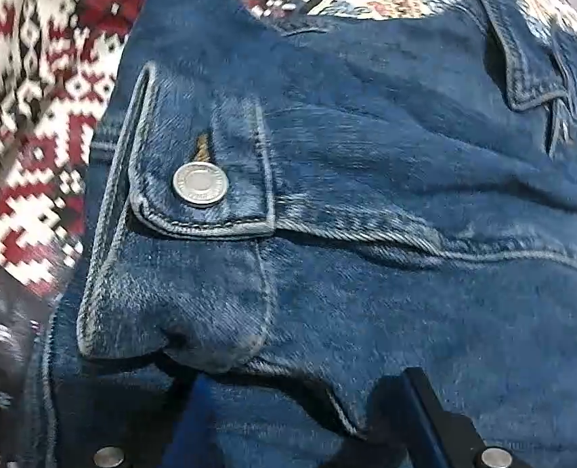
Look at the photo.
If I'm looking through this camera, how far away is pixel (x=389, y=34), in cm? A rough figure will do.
Pixel (x=389, y=34) sits about 21 centimetres away.
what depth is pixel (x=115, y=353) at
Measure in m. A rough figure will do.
I'd estimate 0.10 metres.
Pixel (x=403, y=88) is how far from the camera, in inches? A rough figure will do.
Estimated at 8 inches.
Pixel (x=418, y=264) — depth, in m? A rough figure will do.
Approximately 0.14 metres.
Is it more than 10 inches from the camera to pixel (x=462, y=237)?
No
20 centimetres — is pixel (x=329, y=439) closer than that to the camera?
Yes
